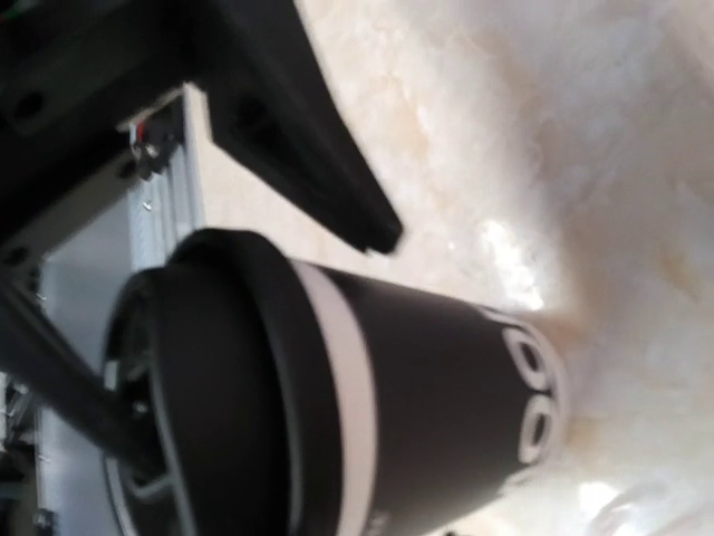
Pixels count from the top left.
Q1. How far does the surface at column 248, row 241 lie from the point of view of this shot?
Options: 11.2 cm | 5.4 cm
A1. 11.2 cm

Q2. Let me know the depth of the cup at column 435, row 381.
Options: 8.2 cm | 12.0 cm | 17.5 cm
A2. 12.0 cm

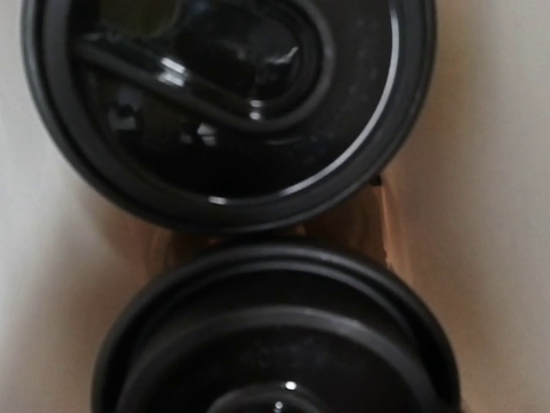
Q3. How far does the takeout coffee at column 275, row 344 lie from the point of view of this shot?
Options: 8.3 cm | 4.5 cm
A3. 8.3 cm

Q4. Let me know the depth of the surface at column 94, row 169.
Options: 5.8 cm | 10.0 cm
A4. 10.0 cm

